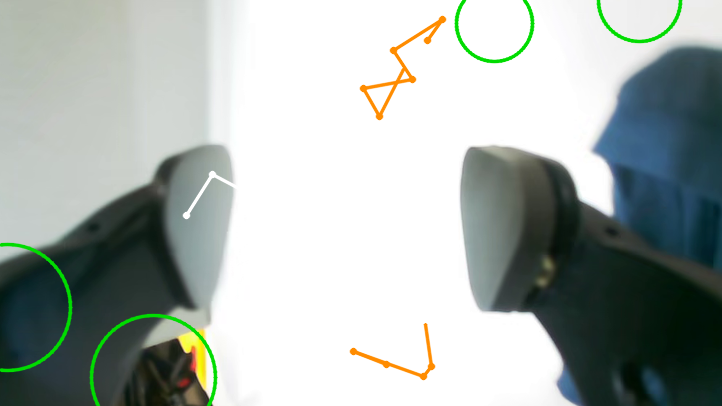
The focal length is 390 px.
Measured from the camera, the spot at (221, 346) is 686 mm away.
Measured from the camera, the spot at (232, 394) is 686 mm away.
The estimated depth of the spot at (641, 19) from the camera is 154 mm.
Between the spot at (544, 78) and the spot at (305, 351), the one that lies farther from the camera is the spot at (305, 351).
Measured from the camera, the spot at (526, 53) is 191 mm away.
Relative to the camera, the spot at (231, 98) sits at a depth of 474 mm.
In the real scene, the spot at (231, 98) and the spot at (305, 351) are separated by 310 mm, point to point.
